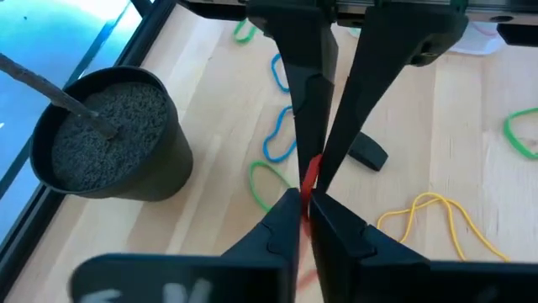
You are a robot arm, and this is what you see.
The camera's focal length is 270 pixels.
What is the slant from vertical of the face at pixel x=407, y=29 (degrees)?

29°

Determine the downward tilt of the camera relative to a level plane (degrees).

64°

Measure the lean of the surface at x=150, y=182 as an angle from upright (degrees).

13°

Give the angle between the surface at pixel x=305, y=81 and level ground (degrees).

41°

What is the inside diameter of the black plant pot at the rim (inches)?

4.5 in

